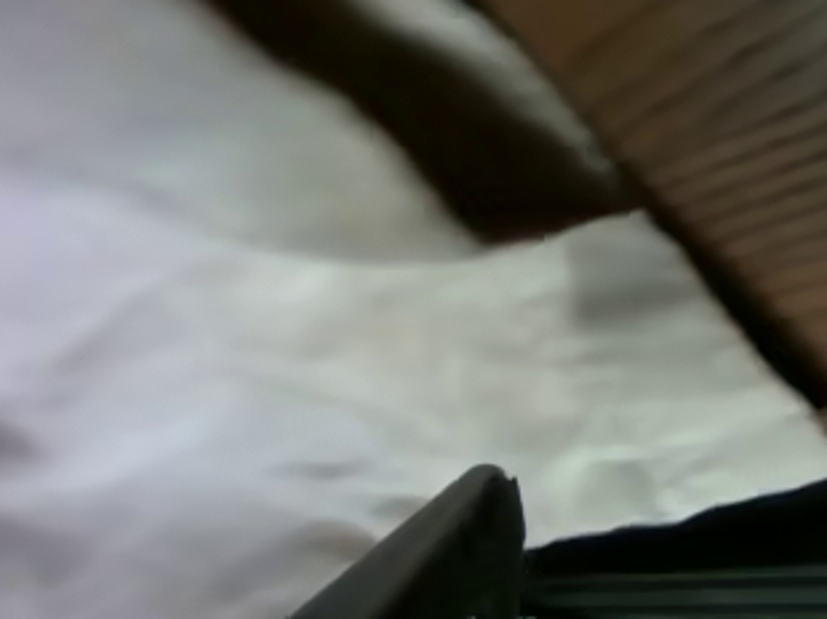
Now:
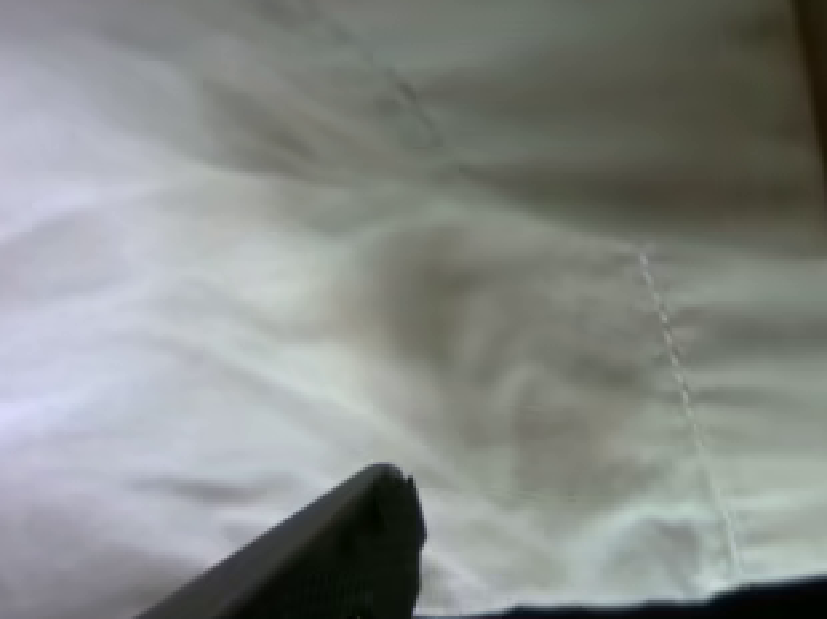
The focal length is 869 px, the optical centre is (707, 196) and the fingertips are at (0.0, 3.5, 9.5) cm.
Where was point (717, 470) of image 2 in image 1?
[627, 417]
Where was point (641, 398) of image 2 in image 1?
[540, 368]
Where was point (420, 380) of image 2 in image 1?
[401, 374]
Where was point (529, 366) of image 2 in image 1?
[459, 354]
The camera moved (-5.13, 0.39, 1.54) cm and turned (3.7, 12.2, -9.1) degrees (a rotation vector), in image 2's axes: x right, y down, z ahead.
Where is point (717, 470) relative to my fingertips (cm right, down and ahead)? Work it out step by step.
Match in image 1: (627, 417)
Lens distortion: small
Corrected for the turn = (627, 417) rotated by (-3.7, -12.2, 9.1) degrees = (389, 458)
Parallax in x = 389 - 717 = -328 px
Pixels from centre = 389 - 707 = -318 px
Depth = (focal length * move right - pixels from centre * move ahead) / parallax = (869 * (-5.13) - (-318) * 1.54) / (-328) = (-4457.97 - (-489.72)) / (-328) = -3968.25 / (-328) = 12.1 cm
Right of the camera = (x - centre x) * depth / focal length = (717 - 707) * 12.1 / 869 = 0.1 cm
Down from the camera = (y - centre y) * depth / focal length = (470 - 196) * 12.1 / 869 = 3.8 cm
From the fingertips = (right, down, depth) - fingertips = (0.1, 3.8, 12.1) - (0.0, 3.5, 9.5) = (0.1, 0.3, 2.6) cm
Between the fingers? no
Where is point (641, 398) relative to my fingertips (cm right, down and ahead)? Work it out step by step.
Match in image 1: (540, 368)
Lens distortion: small
Corrected for the turn = (540, 368) rotated by (-3.7, -12.2, 9.1) degrees = (300, 395)
Parallax in x = 300 - 641 = -341 px
Pixels from centre = 300 - 707 = -407 px
Depth = (focal length * move right - pixels from centre * move ahead) / parallax = (869 * (-5.13) - (-407) * 1.54) / (-341) = (-4457.97 - (-626.78)) / (-341) = -3831.19 / (-341) = 11.2 cm
Right of the camera = (x - centre x) * depth / focal length = (641 - 707) * 11.2 / 869 = -0.9 cm
Down from the camera = (y - centre y) * depth / focal length = (398 - 196) * 11.2 / 869 = 2.6 cm
From the fingertips = (right, down, depth) - fingertips = (-0.9, 2.6, 11.2) - (0.0, 3.5, 9.5) = (-0.9, -0.9, 1.7) cm
Between the fingers? no
